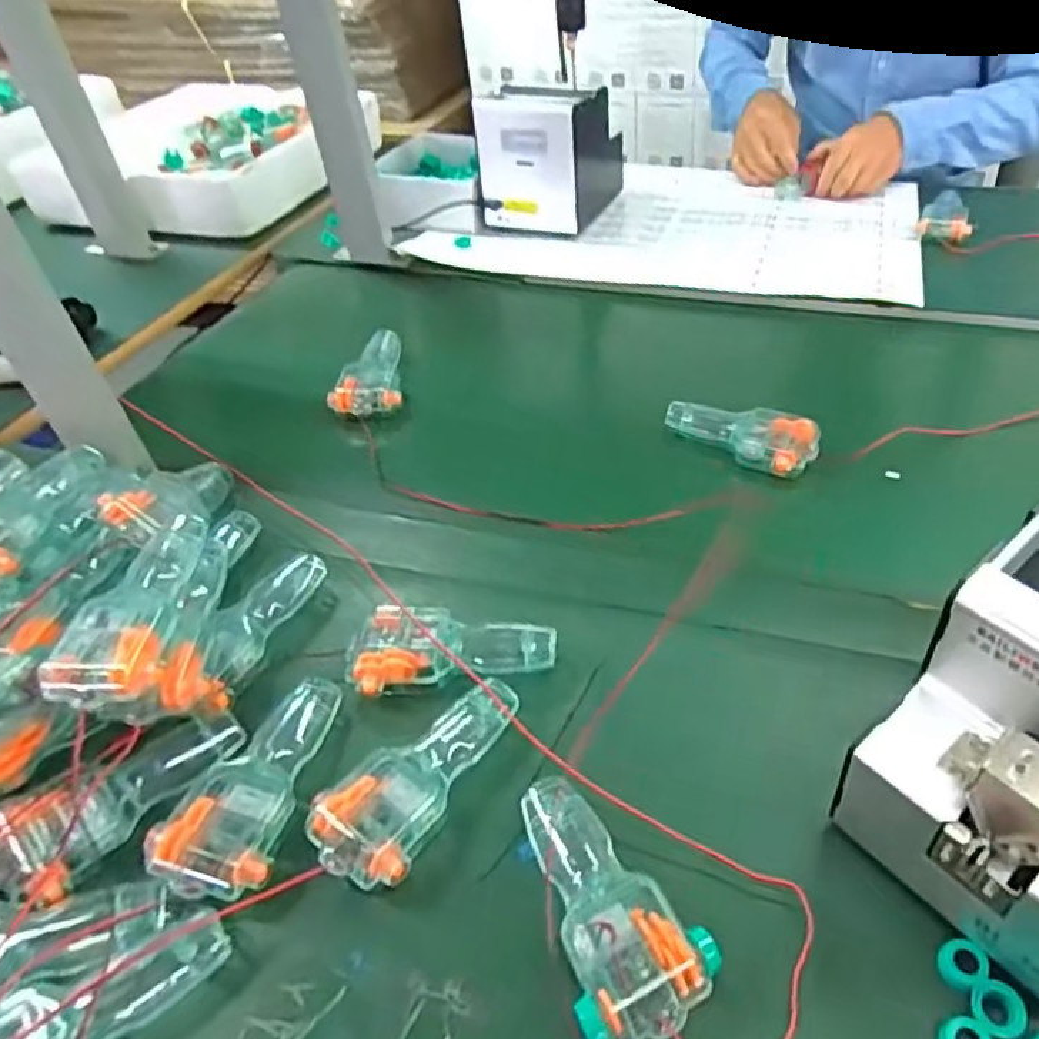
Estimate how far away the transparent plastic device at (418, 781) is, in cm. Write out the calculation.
Edge pixels: (497, 679), (356, 886)
Actual size ≈ 13.6 cm
Size in the image = √((497 - 356)² + (886 - 679)²) = 250 px
Focal length ≈ 800 px
Depth = focal length · actual size / size in the image = 800 · 13.6 / 250 = 43.5 cm
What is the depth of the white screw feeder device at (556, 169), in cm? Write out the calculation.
Edge pixels: (477, 161), (623, 161)
Actual size ≈ 18.1 cm
Size in the image = 623 - 477 = 146 px
Depth = focal length · actual size / size in the image = 800 · 18.1 / 146 = 99.2 cm
